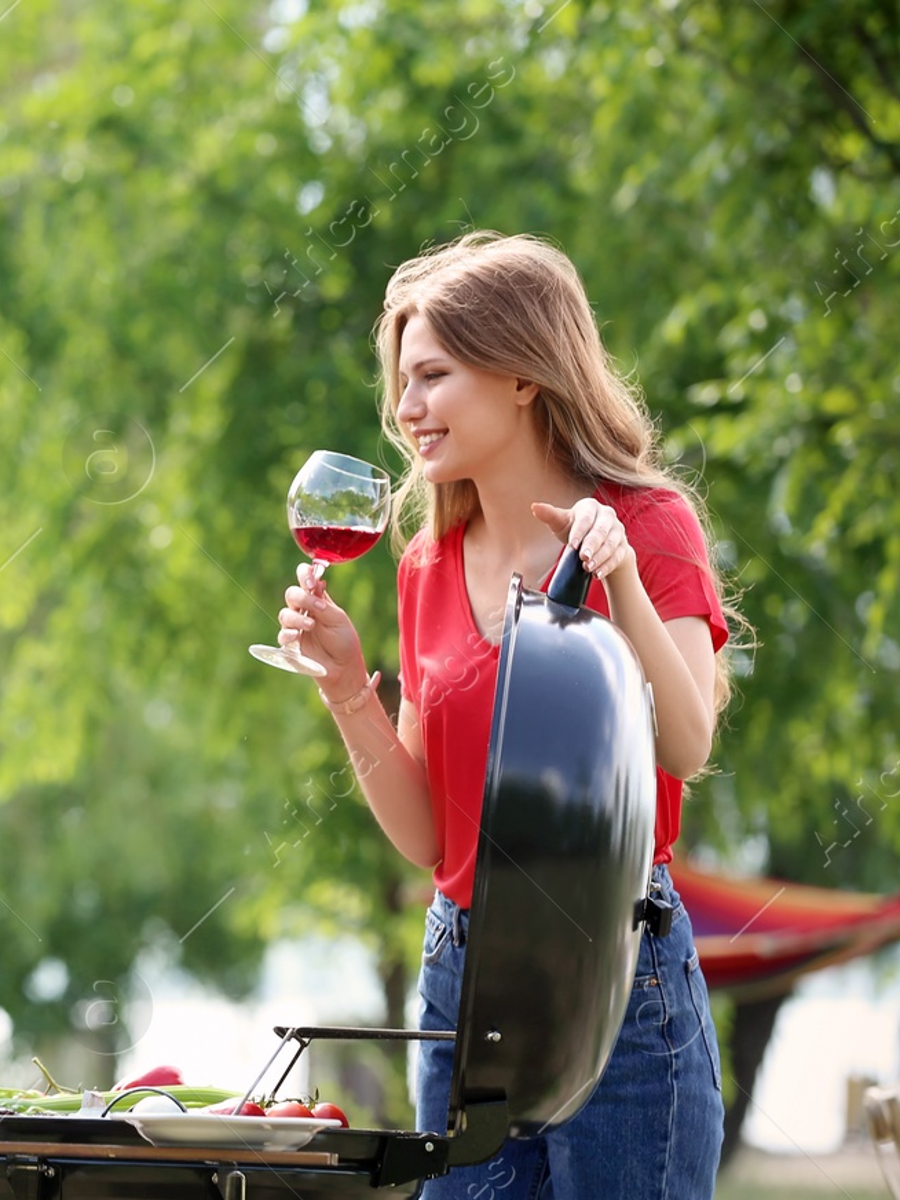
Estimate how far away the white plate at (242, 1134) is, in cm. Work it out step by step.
Edge pixels: (123, 1117), (335, 1126)
True size: about 18.9 cm
Size in the image = sqrt((335 - 123)^2 + (1126 - 1117)^2) = 212 px
Focal length: about 4180 px
Depth = focal length * true size / size in the image = 4180 * 18.9 / 212 = 372.7 cm
